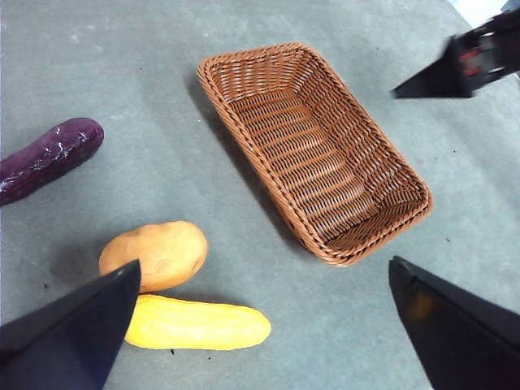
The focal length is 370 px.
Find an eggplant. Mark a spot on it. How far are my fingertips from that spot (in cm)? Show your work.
Where the fingertips would meet: pixel (266, 270), depth ≈ 13.3 cm
Eggplant: pixel (48, 158), depth ≈ 35.1 cm
Forward = object depth - fingertip depth = 35.1 - 13.3 = 21.8 cm
Right of the fingertips ≈ -20.6 cm
Down from the fingertips ≈ -6.2 cm
Distance = √(forward² + right² + down²) = √(21.8² + (-20.6)² + (-6.2)²) = 30.6 cm
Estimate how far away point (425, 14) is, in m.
0.849
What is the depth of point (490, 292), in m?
0.491
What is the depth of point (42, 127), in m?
0.401
